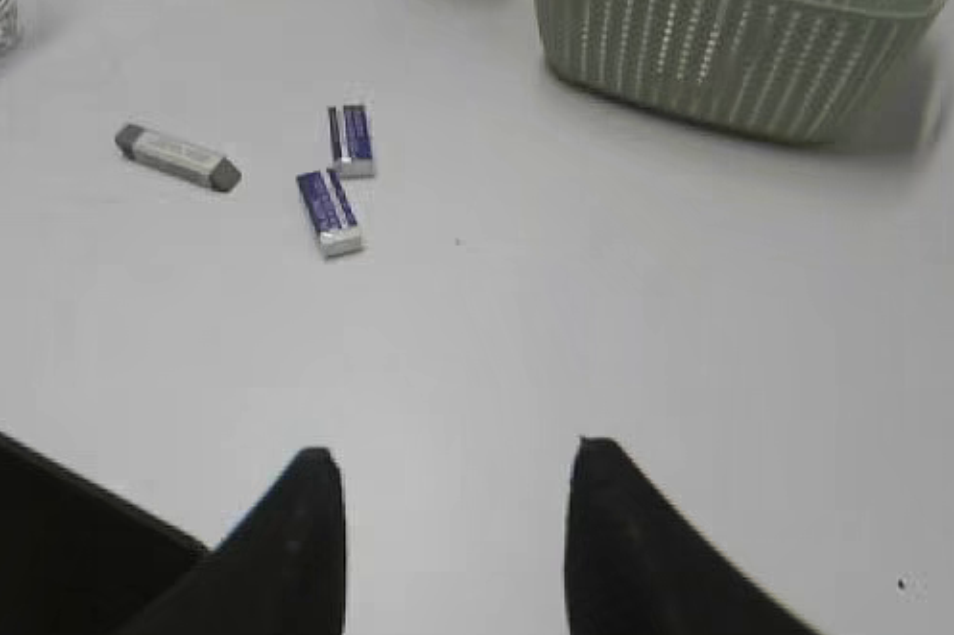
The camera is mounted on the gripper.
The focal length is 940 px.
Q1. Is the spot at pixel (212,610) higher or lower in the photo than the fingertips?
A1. lower

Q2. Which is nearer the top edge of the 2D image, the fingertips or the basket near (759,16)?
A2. the basket near (759,16)

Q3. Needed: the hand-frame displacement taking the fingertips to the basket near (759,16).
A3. 14.7 cm to the right, 2.0 cm up, 36.1 cm forward

